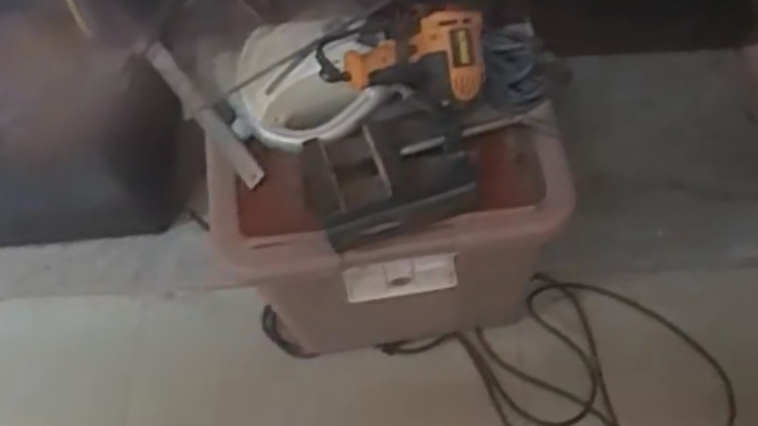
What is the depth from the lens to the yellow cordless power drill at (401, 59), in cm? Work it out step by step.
Opposite edges: (316, 58), (483, 58)
Actual span across the line of sight ~ 19.4 cm
Apparent span = 483 - 316 = 167 px
Focal length ~ 890 px
Depth = focal length * actual span / apparent span = 890 * 19.4 / 167 = 103.4 cm
